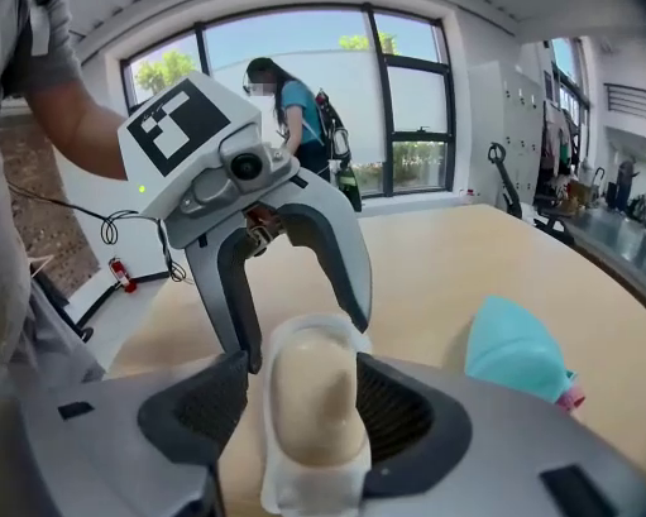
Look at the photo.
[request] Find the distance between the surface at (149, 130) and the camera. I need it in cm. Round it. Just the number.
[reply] 9
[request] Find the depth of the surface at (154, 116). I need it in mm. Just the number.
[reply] 87
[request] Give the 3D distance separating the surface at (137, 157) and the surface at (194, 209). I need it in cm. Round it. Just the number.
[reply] 6
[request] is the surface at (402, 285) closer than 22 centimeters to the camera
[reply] no
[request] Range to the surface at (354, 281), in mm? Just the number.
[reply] 130
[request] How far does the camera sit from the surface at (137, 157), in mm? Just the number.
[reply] 87
